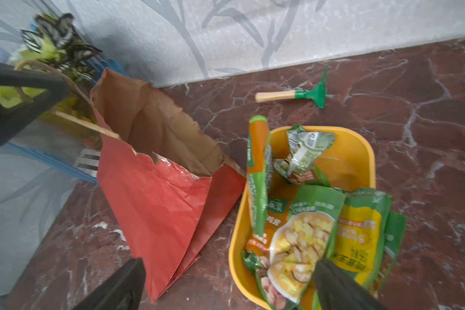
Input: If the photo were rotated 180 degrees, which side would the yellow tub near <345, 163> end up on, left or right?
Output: left
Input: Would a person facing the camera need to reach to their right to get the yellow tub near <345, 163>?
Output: no
